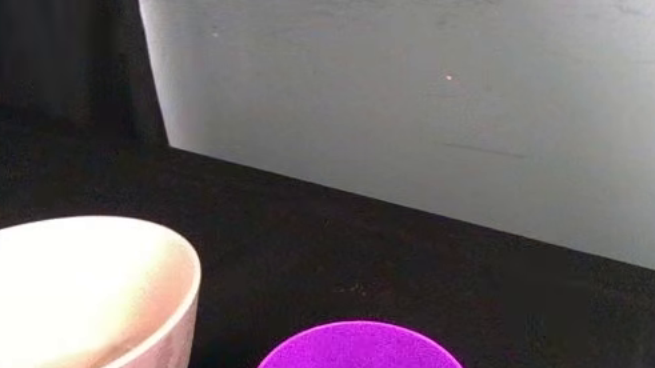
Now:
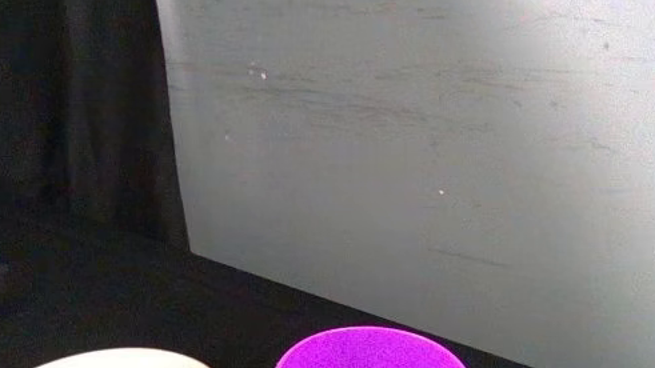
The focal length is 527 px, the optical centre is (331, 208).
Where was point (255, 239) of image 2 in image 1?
[252, 145]
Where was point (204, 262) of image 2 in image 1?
[185, 154]
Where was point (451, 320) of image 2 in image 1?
[460, 218]
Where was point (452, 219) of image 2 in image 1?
[461, 107]
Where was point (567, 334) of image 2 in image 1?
[584, 225]
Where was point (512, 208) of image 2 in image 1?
[527, 90]
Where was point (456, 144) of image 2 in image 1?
[465, 21]
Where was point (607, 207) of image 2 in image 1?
[633, 81]
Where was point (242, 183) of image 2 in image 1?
[235, 84]
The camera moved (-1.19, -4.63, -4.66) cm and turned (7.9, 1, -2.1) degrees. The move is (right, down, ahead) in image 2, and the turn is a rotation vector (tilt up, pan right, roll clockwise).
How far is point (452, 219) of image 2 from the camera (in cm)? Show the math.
Match in image 1: (461, 107)
Lens distortion: small
Without the rotation = (461, 107) rotated by (-7.9, -1, 2.1) degrees = (452, 186)
Parallax in y = 186 - 219 = -33 px
Pixels from centre = 186 - 208 = -22 px
Depth = (focal length * move down - pixels from centre * move ahead) / parallax = (527 * (-4.63) - (-22) * (-4.66)) / (-33) = (-2440.01 - 102.52) / (-33) = -2542.53 / (-33) = 77.0 cm
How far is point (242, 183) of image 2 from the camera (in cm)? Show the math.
Match in image 1: (235, 84)
Lens distortion: small
Without the rotation = (235, 84) rotated by (-7.9, -1, 2.1) degrees = (231, 155)
Parallax in y = 155 - 183 = -28 px
Pixels from centre = 155 - 208 = -53 px
Depth = (focal length * move down - pixels from centre * move ahead) / parallax = (527 * (-4.63) - (-53) * (-4.66)) / (-28) = (-2440.01 - 246.98) / (-28) = -2686.99 / (-28) = 96.0 cm
